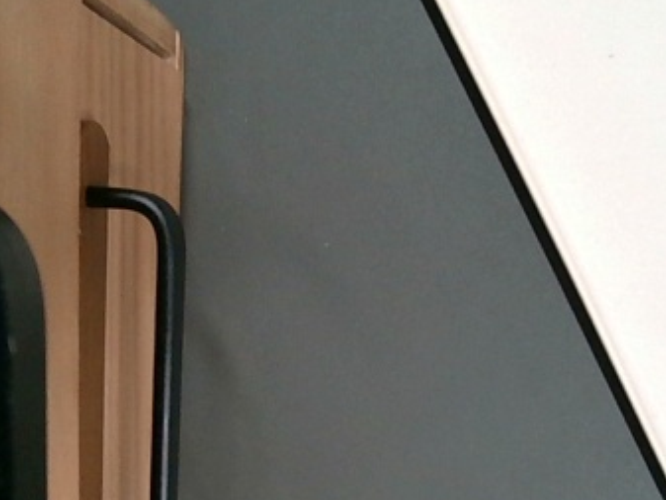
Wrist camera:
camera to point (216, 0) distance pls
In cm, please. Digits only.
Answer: 37.8
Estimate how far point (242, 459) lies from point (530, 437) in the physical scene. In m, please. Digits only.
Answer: 0.147
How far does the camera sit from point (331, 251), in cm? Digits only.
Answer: 38.0
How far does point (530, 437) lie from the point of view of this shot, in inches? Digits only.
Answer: 14.9
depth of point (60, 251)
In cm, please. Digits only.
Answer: 22.5
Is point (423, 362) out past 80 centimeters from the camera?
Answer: nope
